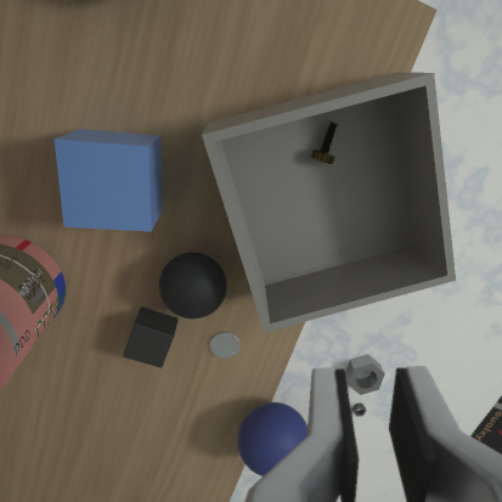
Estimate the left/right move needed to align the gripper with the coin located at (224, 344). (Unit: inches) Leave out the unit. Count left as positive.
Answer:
+2.7
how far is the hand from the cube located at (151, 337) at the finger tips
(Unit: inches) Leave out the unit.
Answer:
8.9
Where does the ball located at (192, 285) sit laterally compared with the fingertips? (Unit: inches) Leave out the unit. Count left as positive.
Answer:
+3.0
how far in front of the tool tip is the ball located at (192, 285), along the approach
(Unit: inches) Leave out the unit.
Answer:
6.4
